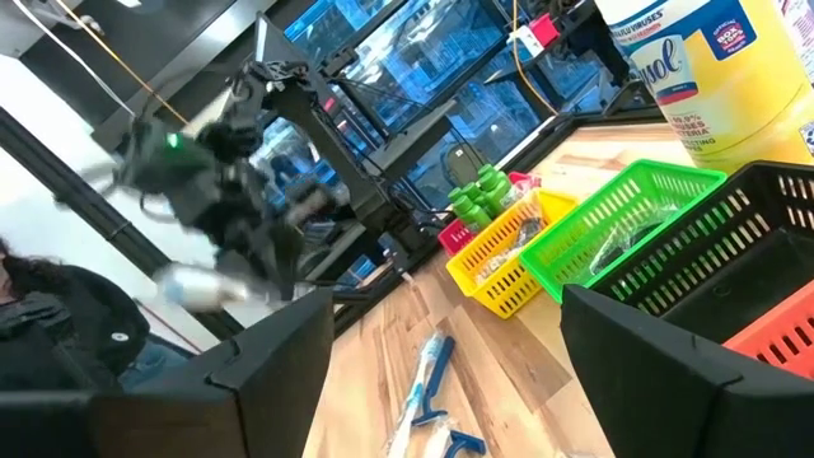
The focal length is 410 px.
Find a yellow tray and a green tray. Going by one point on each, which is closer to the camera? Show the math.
Yellow tray: at (510, 286), depth ≈ 43.0 cm
Green tray: at (654, 185), depth ≈ 39.0 cm
Compare the depths: 39.0 < 43.0
Closer to the camera: green tray
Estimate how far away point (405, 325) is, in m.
0.613
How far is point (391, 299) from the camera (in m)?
0.728
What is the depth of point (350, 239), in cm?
111.8
